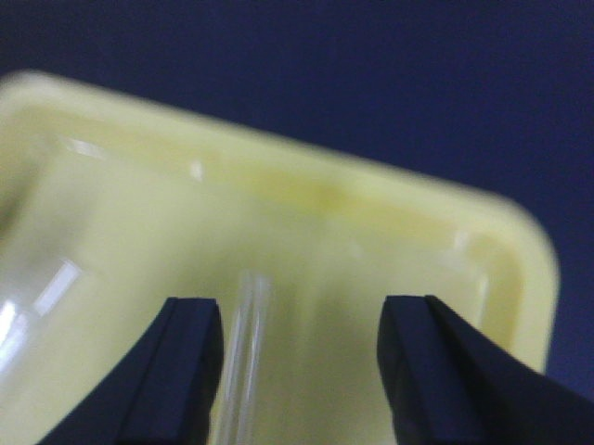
quick q: pixel [381, 63] farther from cam than pixel [298, 249]? (yes/no)
Answer: yes
How far is pixel [274, 199] from me, looking through this camera? Roughly is fine.
Answer: about 0.27 m
Answer this for the image: pixel [114, 283] closer to the camera than pixel [164, 390]? (yes/no)
Answer: no
